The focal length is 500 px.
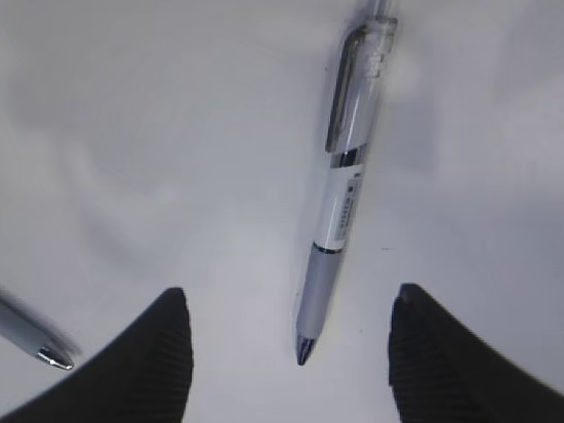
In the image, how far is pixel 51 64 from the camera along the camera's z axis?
201mm

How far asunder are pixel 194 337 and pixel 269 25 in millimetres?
137

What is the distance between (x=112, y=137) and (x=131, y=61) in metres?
0.032

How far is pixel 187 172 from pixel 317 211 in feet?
0.179

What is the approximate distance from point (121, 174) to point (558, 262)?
0.170 m

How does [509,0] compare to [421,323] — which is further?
[509,0]

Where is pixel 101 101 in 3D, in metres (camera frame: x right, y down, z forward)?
(-0.072, -0.044, 0.201)

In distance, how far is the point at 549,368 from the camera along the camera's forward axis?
192mm

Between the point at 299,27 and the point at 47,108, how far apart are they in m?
0.110

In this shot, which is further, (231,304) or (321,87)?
(231,304)

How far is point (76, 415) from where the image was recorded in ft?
0.234

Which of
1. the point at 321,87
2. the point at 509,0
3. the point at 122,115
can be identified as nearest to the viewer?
the point at 509,0

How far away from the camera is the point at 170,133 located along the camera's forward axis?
0.198 m

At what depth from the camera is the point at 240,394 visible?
232mm

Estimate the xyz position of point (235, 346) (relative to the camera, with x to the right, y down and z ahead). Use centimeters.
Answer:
(-2.0, 5.9, 22.4)

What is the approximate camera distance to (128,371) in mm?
83

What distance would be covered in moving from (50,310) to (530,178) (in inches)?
8.46

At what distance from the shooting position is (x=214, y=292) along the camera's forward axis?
8.56 inches

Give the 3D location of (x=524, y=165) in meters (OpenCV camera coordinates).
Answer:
(0.082, -0.016, 0.170)

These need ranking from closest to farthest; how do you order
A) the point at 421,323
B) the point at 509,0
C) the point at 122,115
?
1. the point at 421,323
2. the point at 509,0
3. the point at 122,115

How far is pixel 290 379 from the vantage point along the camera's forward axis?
8.77 inches

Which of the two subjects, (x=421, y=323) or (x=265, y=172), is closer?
(x=421, y=323)

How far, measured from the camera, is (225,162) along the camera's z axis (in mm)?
196
